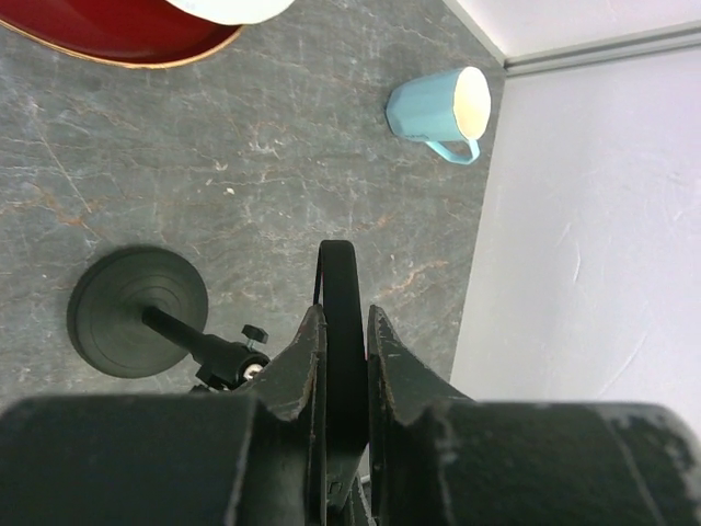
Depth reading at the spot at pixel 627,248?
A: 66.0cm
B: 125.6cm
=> A
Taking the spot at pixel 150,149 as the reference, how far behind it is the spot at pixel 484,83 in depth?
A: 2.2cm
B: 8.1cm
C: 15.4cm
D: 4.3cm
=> C
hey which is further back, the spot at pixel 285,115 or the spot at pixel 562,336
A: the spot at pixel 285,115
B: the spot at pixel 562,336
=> B
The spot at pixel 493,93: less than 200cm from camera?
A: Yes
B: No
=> A
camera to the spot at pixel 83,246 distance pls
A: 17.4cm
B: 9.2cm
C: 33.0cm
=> C
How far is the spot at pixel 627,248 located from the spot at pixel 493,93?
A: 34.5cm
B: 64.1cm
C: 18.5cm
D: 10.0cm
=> A
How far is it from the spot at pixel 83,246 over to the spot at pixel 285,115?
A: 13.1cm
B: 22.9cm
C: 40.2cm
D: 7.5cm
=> B
